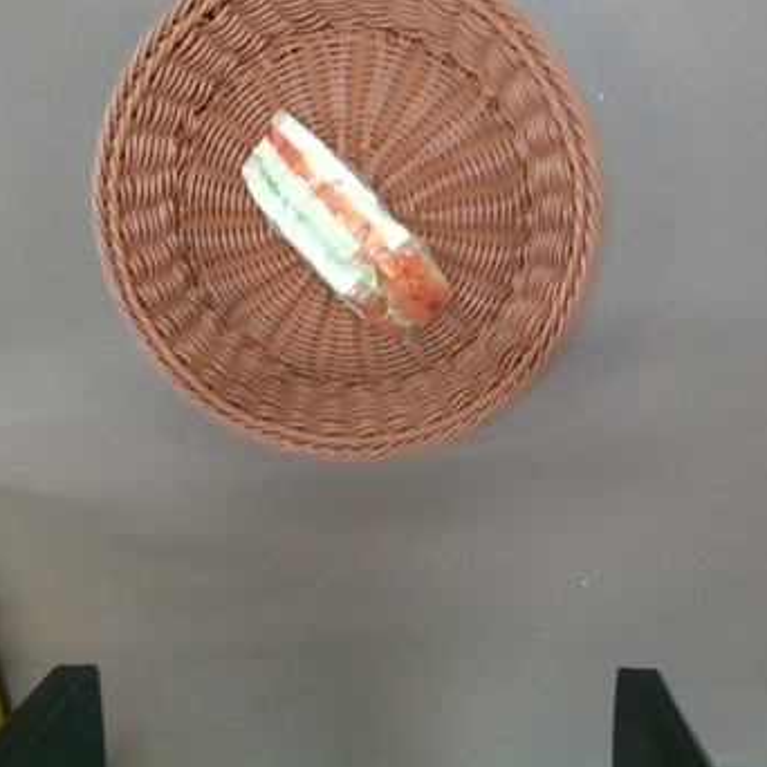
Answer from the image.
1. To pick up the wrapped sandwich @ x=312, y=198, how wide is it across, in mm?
49
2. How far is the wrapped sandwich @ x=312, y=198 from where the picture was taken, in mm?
470
